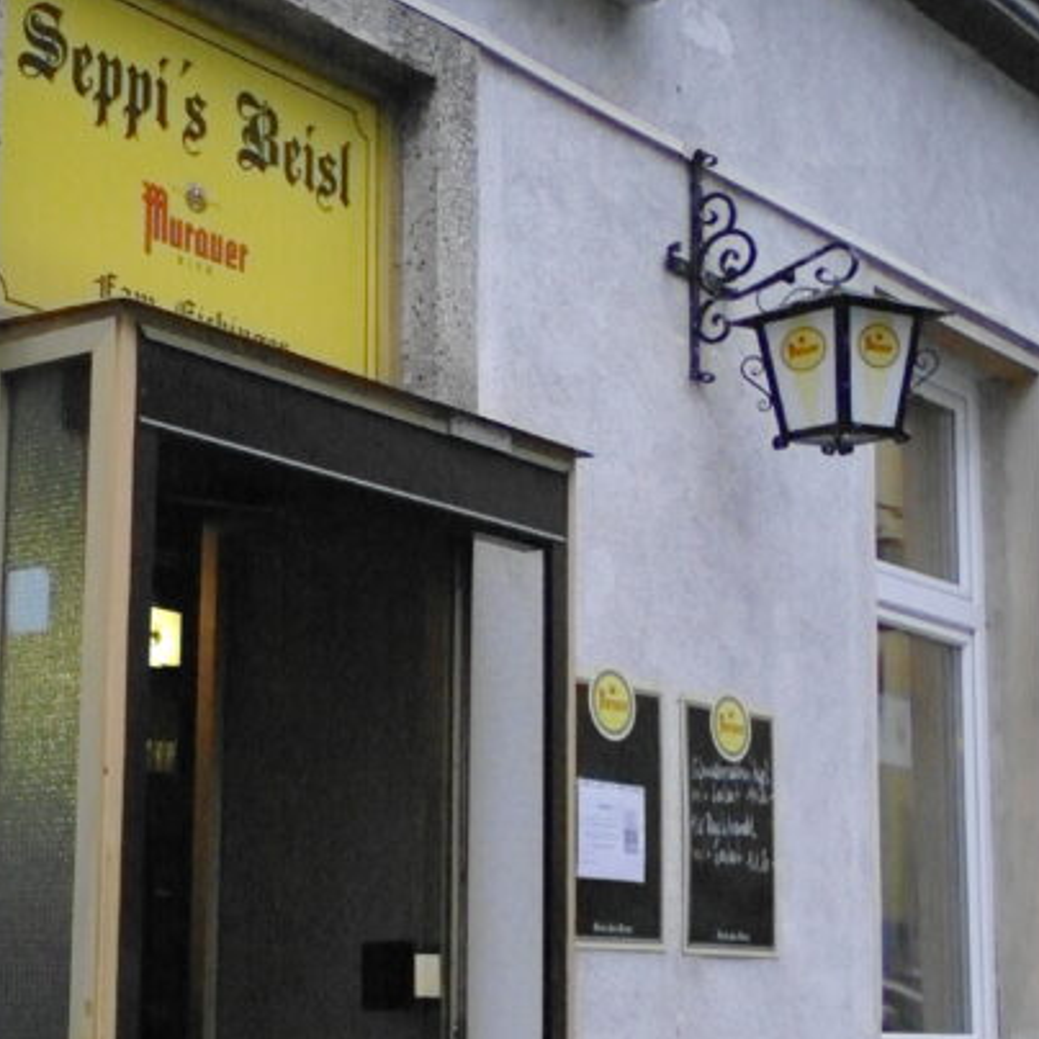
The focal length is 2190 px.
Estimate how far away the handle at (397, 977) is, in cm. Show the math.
Opposite edges: (360, 977), (445, 977)
Physical span ≈ 18.5 cm
Span in pixels = 445 − 360 = 85 px
Depth = focal length × physical span / span in pixels = 2190 × 18.5 / 85 = 476.6 cm
